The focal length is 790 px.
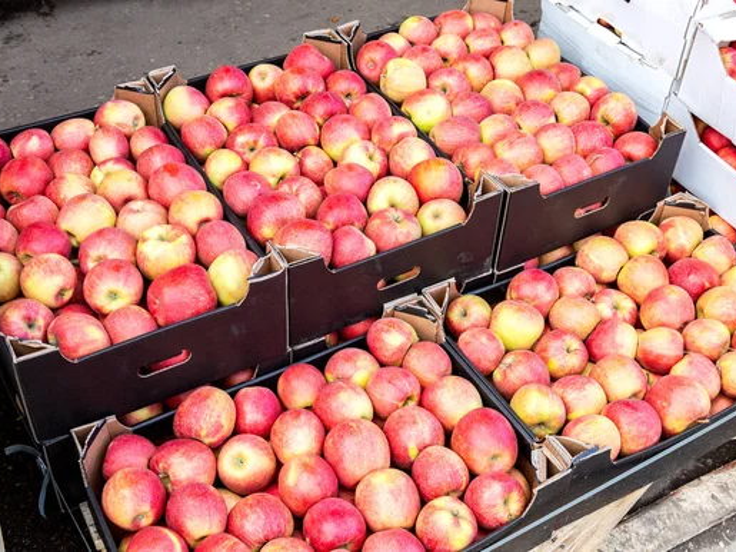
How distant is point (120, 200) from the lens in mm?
2122

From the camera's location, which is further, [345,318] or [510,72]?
[510,72]

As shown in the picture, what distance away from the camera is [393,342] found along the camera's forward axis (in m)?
1.93

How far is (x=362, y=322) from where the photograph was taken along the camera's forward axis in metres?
2.08

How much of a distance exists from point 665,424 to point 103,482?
1.28m

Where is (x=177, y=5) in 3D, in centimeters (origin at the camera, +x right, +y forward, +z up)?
(-115, 476, 163)

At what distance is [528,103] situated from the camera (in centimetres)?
248

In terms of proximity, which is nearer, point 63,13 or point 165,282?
point 165,282

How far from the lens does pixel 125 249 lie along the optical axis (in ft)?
6.32

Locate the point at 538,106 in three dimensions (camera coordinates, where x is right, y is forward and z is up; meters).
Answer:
(0.53, 2.45, 0.52)

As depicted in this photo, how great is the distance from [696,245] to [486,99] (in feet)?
2.56

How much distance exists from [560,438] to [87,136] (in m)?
1.57

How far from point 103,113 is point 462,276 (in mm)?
1166

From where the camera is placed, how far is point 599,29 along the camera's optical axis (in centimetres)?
277

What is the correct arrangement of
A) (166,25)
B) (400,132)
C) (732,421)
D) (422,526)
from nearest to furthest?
(422,526)
(732,421)
(400,132)
(166,25)

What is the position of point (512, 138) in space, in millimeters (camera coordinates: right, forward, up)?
(424, 2325, 405)

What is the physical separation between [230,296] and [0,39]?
3.31 metres

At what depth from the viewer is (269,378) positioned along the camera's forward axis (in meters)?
1.89

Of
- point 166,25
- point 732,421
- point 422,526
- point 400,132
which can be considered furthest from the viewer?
point 166,25

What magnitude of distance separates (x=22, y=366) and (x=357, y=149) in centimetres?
109

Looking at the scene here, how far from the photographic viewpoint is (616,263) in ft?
7.33

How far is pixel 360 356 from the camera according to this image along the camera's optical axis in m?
1.90

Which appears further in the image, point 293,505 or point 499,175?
point 499,175
